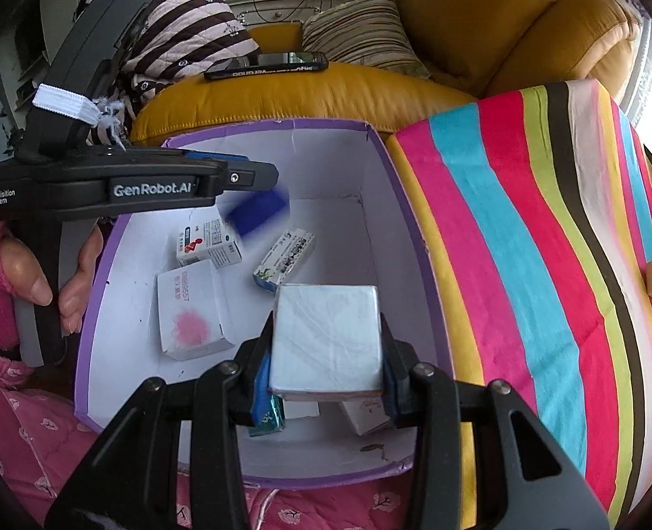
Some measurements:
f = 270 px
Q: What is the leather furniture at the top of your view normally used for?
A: Sitting on
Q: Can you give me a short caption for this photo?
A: Gripper holding a small box over an open carton
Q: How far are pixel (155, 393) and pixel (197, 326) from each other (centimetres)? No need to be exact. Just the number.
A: 17
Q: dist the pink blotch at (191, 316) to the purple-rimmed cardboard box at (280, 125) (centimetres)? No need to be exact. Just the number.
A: 22
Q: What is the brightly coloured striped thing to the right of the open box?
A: It looks like a cushion or padded fabric with multicoloured stripes.
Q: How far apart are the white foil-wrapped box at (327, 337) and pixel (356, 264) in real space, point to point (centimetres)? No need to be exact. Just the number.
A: 19
